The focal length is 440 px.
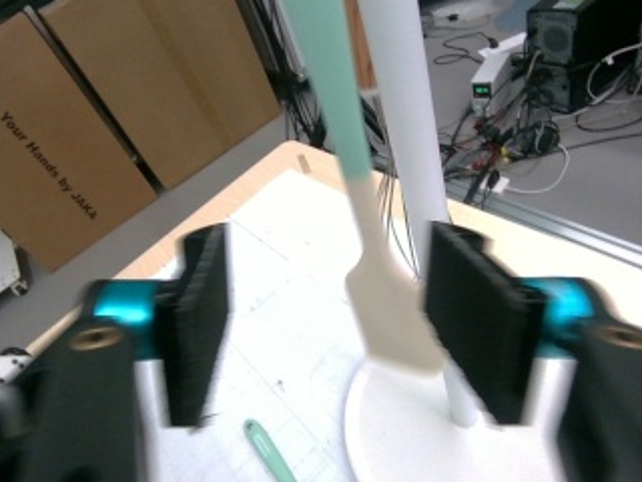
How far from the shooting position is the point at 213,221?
0.73m

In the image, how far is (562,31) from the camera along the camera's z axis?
4.682 ft

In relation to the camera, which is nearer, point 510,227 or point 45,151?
point 510,227

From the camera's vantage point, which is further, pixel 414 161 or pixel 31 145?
pixel 31 145

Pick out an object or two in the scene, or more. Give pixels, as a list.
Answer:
- blade (384, 302)

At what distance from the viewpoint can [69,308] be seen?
1.78 meters

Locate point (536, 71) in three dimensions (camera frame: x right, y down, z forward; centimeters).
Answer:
(75.6, -59.8, 160.0)

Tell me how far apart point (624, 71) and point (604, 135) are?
0.26 metres

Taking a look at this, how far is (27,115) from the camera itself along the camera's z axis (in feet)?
5.48

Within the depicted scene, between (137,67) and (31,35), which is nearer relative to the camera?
(31,35)

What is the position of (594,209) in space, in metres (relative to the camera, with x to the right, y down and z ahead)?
(0.760, -0.087, 1.281)

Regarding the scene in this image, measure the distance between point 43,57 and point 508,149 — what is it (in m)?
1.79

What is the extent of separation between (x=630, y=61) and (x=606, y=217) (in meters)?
0.63

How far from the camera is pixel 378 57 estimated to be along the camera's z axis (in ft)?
0.54

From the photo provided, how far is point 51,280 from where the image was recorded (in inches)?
77.61

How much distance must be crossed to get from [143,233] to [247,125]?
0.78 metres

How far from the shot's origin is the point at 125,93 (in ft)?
6.04

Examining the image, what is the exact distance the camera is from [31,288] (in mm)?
1978
